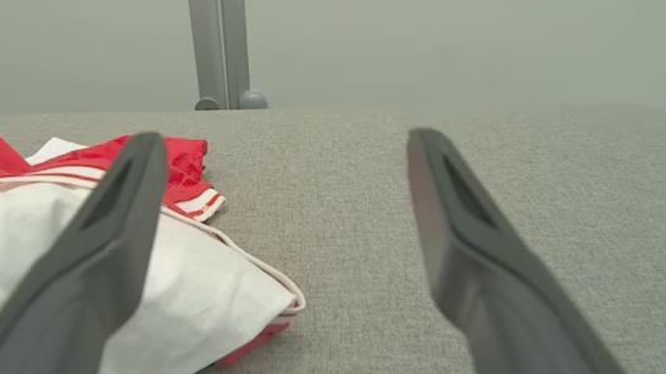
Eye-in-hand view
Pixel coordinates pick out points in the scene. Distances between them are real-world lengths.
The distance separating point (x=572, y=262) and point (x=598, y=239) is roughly 2.9 centimeters.
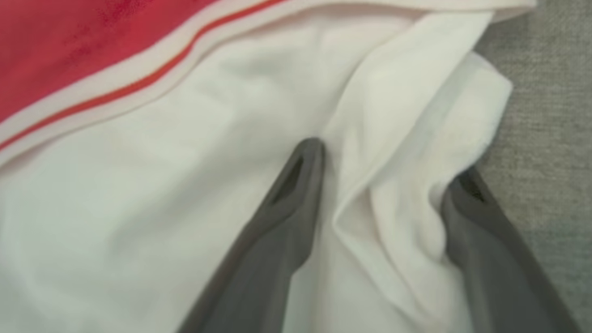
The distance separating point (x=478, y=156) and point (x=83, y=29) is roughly 12.5 centimeters.
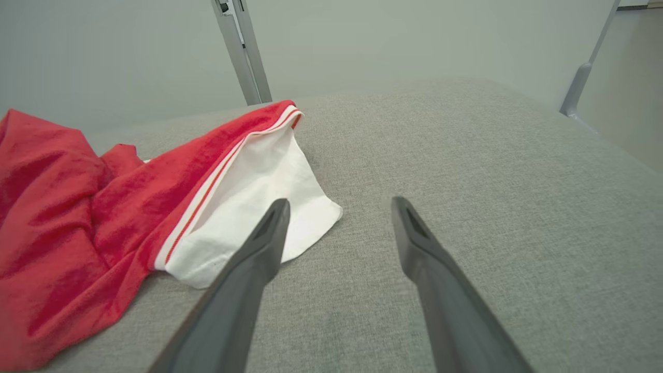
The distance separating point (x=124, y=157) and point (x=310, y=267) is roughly 19.4 centimeters.
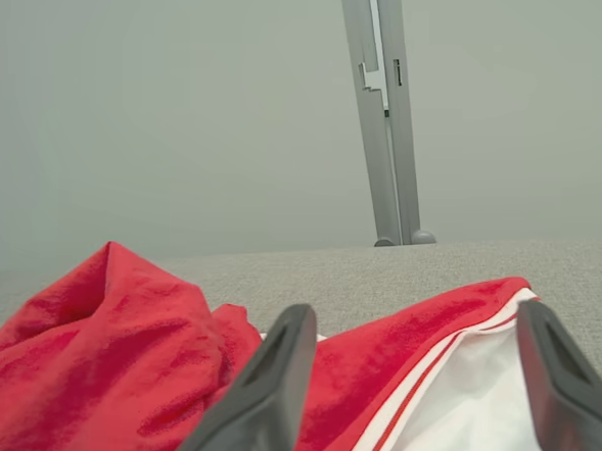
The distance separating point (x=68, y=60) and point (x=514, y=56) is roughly 60.9 centimeters.
